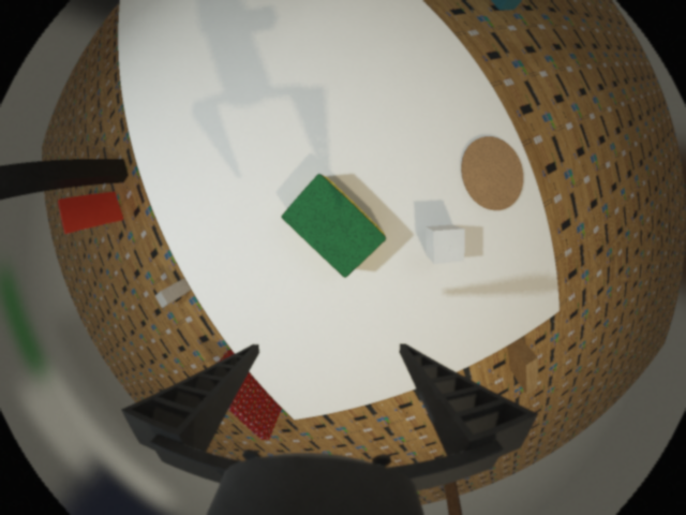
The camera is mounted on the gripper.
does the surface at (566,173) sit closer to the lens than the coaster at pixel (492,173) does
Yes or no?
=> no
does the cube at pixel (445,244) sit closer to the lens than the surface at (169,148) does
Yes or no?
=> yes
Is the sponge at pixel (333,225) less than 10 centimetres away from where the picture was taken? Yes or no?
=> no
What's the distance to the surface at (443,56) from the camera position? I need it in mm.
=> 198 millimetres from the camera.
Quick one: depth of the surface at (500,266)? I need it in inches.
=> It's 10.3 inches away.
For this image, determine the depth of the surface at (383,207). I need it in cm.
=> Roughly 26.1 centimetres from the viewpoint.
